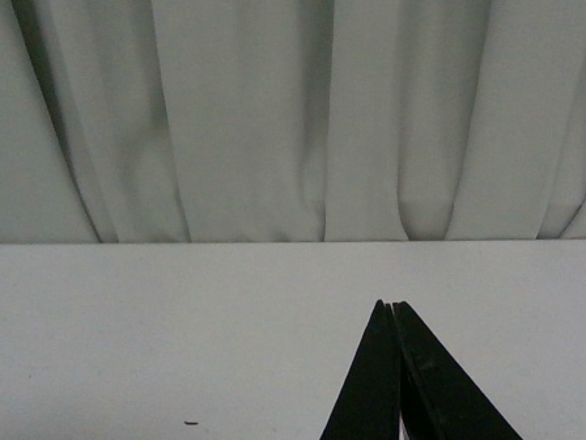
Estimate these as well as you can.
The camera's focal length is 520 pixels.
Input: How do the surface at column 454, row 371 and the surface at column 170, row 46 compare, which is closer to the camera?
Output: The surface at column 454, row 371.
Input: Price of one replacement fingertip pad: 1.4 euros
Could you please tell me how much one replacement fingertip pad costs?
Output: 1.4 euros
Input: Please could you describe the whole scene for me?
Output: A plain, pale tabletop fills the lower part of the view, with pleated light grey fabric hanging behind it. Two black, tapered gripper fingers reach in from the bottom edge, to the right of centre. The surface is almost empty apart from a small dark curved mark near the bottom.
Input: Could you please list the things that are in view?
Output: A pale flat surface, a grey curtain, black gripper fingers and a small dark mark are in view.
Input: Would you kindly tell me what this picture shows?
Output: The picture shows a black gripper pointing over a nearly bare, pale tabletop with a grey curtain behind it.
